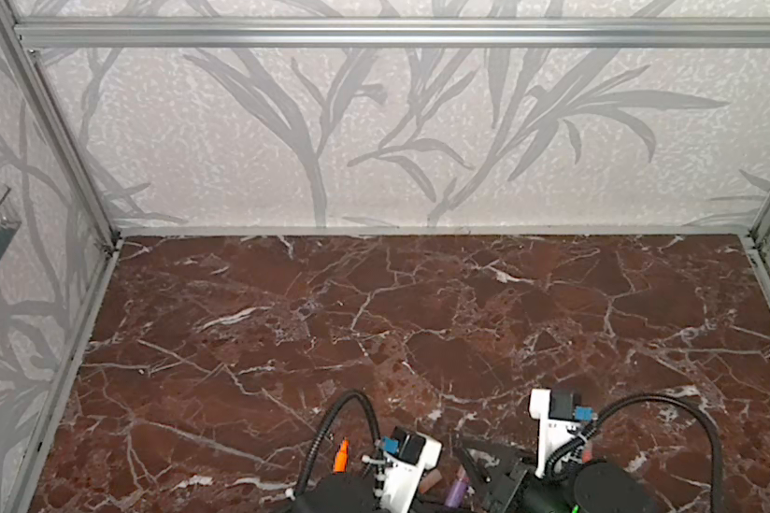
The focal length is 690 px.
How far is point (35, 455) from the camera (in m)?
1.016
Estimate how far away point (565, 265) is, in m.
1.199
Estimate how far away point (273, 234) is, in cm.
125.0
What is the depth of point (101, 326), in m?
1.111
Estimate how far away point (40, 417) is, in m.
1.059
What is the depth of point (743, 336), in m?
1.102
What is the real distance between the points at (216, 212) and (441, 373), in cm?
52.0
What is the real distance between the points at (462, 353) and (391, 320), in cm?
13.1
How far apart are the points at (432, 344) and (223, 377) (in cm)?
32.5
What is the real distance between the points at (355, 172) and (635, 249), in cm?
51.3
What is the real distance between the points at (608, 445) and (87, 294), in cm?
91.0
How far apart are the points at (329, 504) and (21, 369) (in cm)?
64.1
